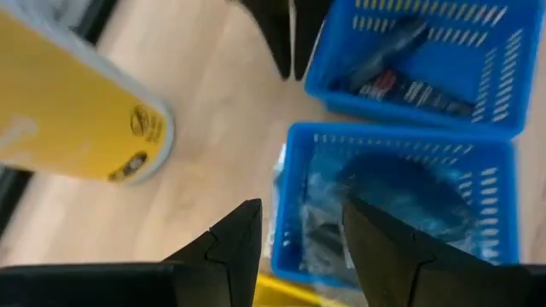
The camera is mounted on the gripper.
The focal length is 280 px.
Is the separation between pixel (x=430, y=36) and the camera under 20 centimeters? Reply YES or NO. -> NO
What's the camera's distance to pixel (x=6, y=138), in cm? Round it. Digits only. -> 16
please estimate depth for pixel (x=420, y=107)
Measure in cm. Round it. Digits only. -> 24
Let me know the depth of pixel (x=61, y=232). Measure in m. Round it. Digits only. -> 0.29
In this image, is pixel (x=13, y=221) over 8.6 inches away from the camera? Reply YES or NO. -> YES
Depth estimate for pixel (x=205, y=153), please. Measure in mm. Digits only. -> 283
